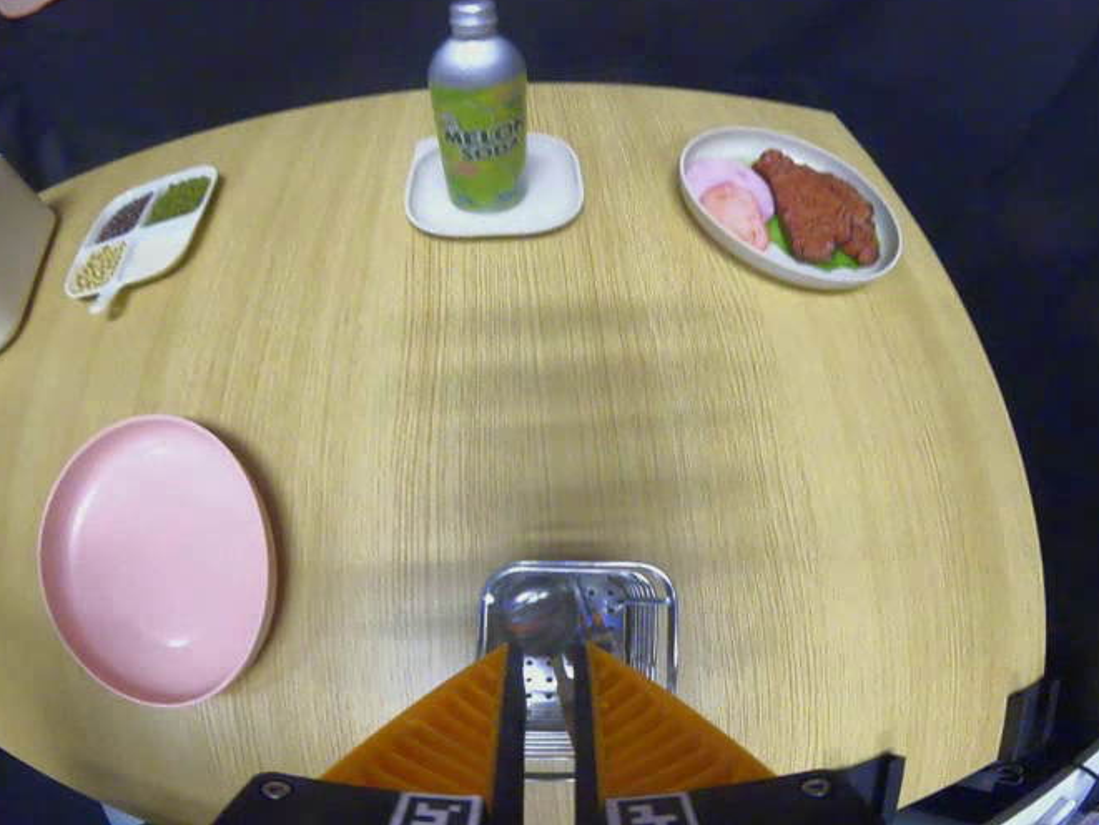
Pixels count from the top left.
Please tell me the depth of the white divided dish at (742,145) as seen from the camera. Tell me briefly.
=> Roughly 418 millimetres from the viewpoint.
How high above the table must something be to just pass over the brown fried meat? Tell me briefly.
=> It reaches 39 millimetres.
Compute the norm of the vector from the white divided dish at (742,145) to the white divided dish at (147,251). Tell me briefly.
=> Around 553 millimetres.
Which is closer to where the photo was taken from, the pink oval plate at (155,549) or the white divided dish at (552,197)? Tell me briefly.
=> the pink oval plate
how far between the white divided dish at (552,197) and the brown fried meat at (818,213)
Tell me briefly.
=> Estimated: 217 millimetres.
